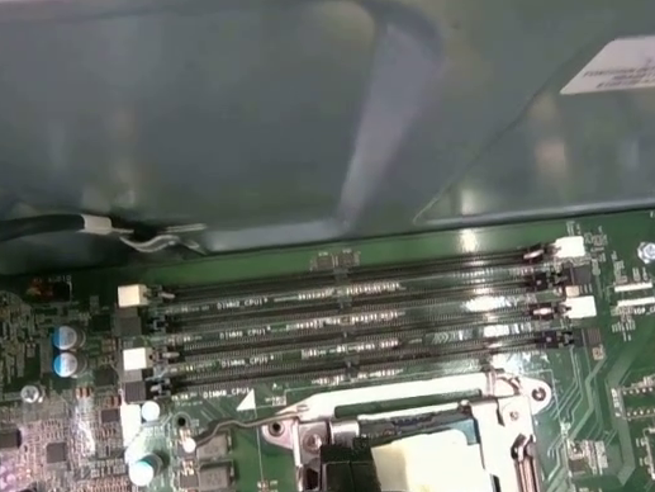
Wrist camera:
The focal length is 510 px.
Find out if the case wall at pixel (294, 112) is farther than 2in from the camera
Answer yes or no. yes
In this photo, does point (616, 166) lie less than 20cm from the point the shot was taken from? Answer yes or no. yes
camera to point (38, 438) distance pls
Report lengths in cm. 16.5cm
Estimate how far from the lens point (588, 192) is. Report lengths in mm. 166mm
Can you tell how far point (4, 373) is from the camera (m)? 0.169m
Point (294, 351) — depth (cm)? 17.5cm
